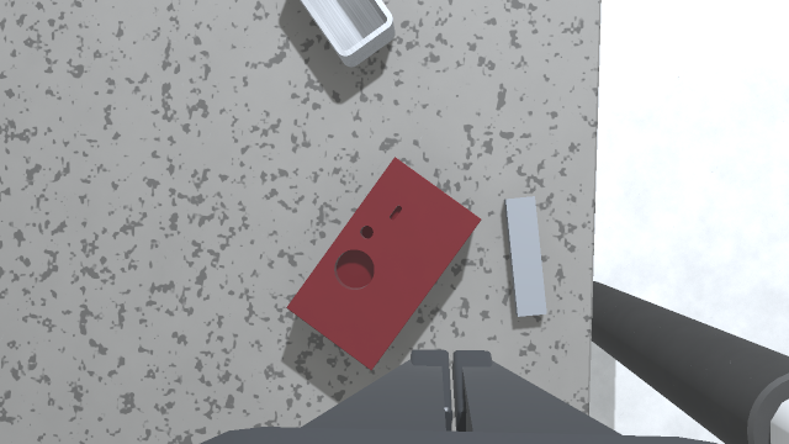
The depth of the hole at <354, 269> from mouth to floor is 0.01 m.
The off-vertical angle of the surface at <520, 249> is 90°.
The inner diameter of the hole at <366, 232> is 0.01 m.
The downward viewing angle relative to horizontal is 87°.
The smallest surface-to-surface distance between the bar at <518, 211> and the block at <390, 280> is 0.02 m.
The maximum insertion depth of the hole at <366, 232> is 0.01 m.
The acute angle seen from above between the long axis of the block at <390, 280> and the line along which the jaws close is 55°.
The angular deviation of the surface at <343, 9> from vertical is 90°.
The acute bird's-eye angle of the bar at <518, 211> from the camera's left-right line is 84°.
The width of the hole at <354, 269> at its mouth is 0.03 m.
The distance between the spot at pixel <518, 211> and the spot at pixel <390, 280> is 0.11 m.
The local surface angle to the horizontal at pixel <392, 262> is 0°.
